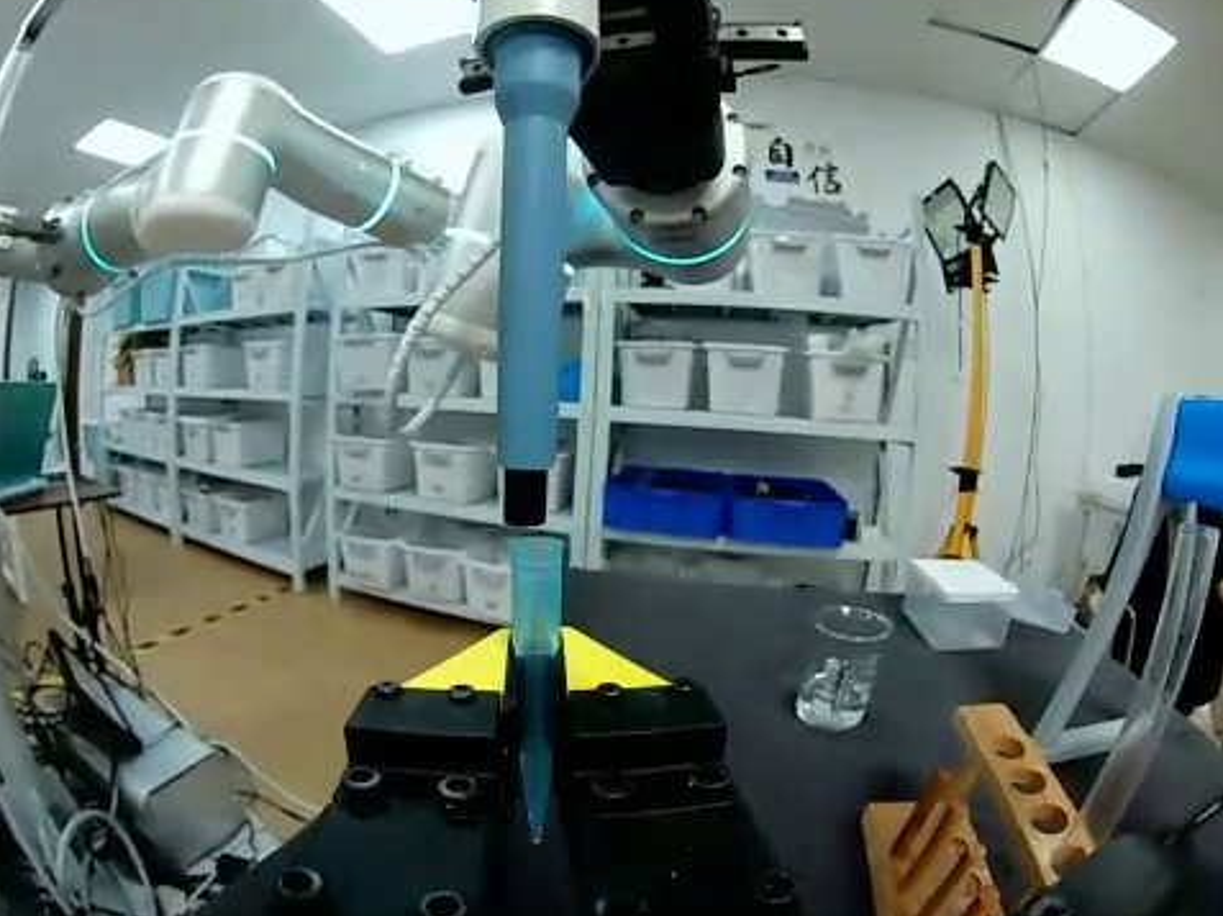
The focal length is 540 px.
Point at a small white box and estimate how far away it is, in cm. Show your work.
Pixel: (747, 370)
Endpoints: (743, 411), (747, 344)
Span in pixels = √((747 - 743)² + (411 - 344)²) = 67 px
Real span ≈ 22.5 cm
Depth = focal length × real span / span in pixels = 540 × 22.5 / 67 = 181.3 cm
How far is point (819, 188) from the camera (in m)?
2.022
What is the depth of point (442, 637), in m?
2.070
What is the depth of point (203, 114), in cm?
37.2
